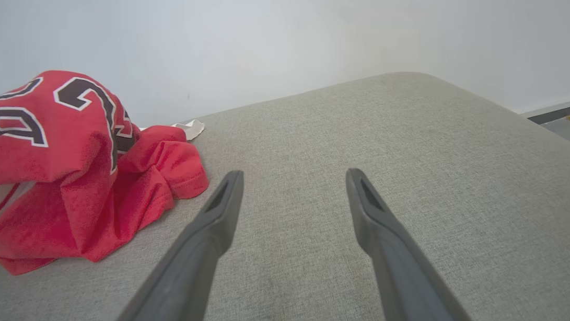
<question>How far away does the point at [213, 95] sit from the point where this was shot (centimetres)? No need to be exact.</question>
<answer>61 cm</answer>
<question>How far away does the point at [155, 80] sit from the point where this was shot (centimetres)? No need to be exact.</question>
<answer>58 cm</answer>
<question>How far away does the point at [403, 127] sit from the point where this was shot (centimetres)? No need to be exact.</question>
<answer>29 cm</answer>
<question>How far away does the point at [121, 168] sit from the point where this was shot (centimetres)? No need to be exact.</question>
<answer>24 cm</answer>
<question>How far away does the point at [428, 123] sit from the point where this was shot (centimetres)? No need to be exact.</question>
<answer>28 cm</answer>
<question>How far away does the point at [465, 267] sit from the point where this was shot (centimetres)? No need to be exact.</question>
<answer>15 cm</answer>
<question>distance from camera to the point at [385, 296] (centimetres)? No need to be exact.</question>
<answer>7 cm</answer>
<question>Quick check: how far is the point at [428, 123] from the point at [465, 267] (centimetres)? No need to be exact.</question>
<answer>18 cm</answer>
